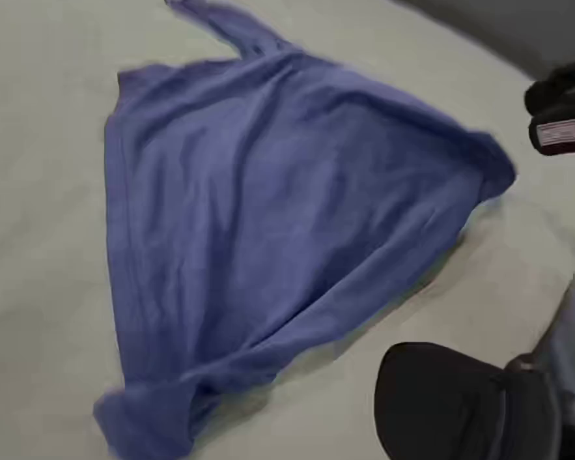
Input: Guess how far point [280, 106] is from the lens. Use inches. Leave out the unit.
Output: 15
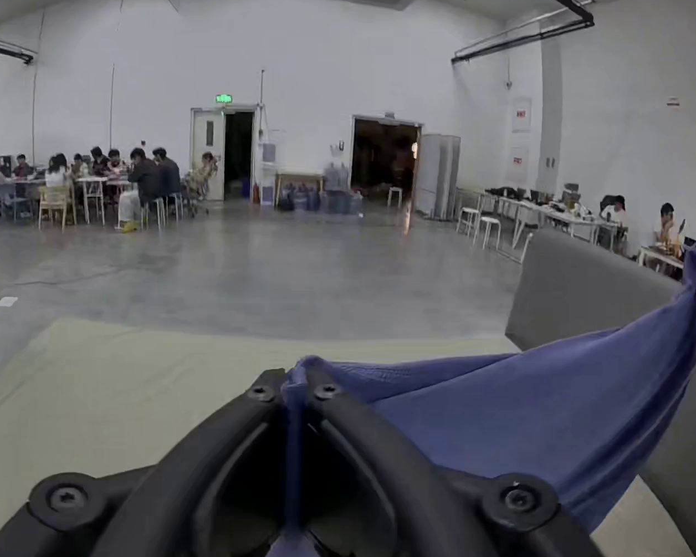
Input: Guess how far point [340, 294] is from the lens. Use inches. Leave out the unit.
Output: 112
